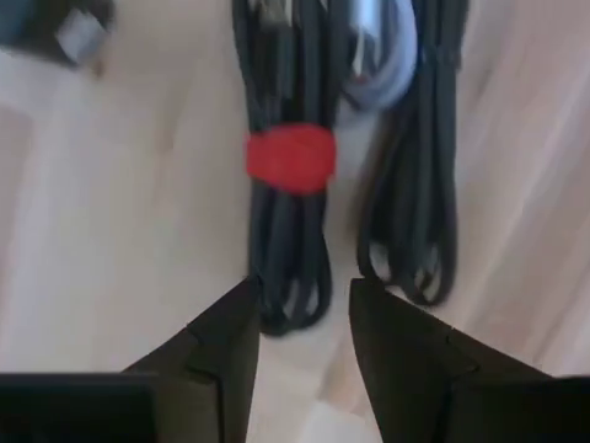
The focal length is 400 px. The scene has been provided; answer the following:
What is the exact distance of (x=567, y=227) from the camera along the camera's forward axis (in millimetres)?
156

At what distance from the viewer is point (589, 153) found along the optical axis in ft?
0.495

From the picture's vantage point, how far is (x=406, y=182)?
0.438 ft

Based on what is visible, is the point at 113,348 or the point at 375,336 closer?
the point at 375,336

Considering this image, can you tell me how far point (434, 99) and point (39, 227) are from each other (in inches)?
5.91

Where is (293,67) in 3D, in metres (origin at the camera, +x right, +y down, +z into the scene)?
(-0.001, -0.046, 0.120)

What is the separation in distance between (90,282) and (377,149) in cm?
12.3

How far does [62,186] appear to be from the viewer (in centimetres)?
14.6

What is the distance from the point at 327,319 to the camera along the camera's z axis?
16.0 centimetres

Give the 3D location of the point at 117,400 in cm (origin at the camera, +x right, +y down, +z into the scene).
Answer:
(-1.6, 1.6, 3.4)

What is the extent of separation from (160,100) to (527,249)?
149mm

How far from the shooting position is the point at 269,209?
0.131 meters

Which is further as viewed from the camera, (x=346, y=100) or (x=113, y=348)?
(x=113, y=348)

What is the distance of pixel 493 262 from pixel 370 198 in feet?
0.188

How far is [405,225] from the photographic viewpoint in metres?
0.135

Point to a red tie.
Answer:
(291, 156)

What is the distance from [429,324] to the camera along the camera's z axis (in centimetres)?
7.8

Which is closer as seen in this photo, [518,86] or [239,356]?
[239,356]
